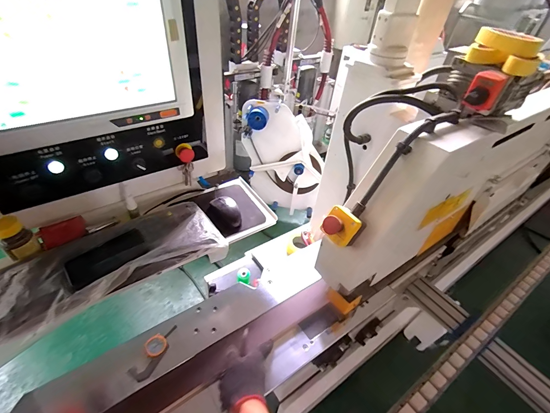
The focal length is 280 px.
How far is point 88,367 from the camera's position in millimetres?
585

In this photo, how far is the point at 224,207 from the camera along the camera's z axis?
0.734 m

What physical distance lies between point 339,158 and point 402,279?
1.489 feet

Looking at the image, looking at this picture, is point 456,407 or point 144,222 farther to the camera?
point 456,407

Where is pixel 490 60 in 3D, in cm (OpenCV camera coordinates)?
(45.2, -30.7, 60.5)

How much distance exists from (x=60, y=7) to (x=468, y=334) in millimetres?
1150

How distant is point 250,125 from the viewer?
72.99 inches

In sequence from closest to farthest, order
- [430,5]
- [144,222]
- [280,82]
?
[144,222] < [430,5] < [280,82]

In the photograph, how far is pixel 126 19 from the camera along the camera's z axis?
1.737 ft

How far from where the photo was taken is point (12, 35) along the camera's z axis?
460 millimetres

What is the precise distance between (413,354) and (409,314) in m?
0.424

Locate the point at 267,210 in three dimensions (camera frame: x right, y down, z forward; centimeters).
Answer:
(-2.0, 1.0, 77.8)

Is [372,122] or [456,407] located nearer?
[372,122]

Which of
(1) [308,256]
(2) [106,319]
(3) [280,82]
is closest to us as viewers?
(1) [308,256]

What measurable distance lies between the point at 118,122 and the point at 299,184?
5.185ft

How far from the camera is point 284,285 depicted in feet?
2.555

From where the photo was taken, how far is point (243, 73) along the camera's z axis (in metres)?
2.087

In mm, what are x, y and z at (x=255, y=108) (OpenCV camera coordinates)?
(-128, -628, 1795)

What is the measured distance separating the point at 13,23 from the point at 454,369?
1111mm

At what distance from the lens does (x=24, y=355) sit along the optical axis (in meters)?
1.332

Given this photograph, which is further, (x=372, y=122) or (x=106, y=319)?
(x=106, y=319)

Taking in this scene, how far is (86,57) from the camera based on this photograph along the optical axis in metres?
0.531

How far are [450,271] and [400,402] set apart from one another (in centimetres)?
89.1
